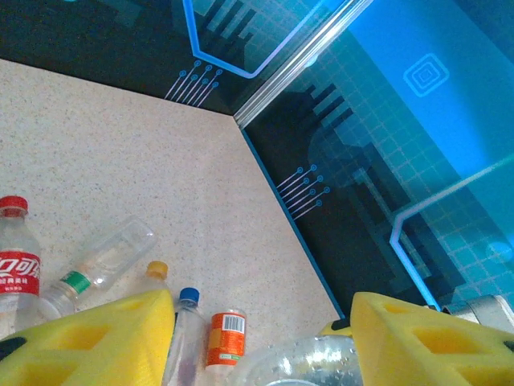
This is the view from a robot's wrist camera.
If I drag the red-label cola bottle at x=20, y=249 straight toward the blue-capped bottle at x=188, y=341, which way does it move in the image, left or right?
right

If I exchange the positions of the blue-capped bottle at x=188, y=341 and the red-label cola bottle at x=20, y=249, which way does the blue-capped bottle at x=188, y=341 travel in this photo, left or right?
left

